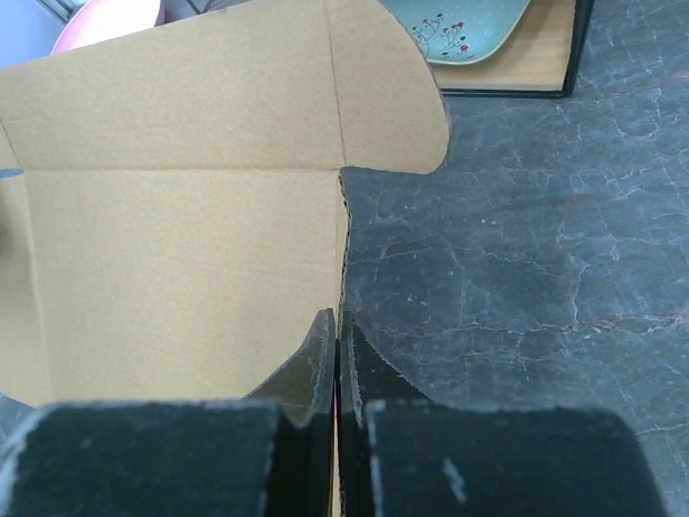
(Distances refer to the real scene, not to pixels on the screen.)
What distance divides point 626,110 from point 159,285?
32.7 centimetres

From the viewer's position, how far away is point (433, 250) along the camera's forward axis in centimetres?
32.2

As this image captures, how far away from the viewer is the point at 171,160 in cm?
20.4

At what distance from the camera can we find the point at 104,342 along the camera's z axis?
0.265 meters

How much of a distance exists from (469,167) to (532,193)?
0.169ft

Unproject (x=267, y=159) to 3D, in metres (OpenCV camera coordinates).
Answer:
(-0.030, -0.039, 0.174)

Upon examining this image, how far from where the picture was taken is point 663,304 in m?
0.254

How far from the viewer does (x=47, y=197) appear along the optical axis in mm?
273

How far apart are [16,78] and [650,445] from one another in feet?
1.337

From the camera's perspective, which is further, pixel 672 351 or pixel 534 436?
pixel 672 351

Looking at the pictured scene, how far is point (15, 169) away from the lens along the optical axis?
0.957ft

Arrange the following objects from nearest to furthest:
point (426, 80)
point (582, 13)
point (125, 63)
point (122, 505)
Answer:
point (122, 505)
point (426, 80)
point (125, 63)
point (582, 13)

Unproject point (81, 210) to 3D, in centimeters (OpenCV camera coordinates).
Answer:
(-15.5, -2.8, 25.7)

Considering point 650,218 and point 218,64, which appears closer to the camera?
point 218,64

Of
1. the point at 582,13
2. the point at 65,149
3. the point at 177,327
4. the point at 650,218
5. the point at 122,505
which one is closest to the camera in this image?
the point at 122,505

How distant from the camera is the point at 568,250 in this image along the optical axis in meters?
0.286

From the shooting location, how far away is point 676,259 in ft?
0.853

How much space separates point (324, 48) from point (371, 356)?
10.2cm

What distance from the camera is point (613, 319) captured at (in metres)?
0.262

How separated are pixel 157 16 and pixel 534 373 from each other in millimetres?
580

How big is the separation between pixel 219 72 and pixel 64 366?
23.7cm

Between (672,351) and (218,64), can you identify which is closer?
(218,64)

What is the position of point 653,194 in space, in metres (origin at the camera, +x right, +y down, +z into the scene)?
(0.199, -0.041, 0.278)
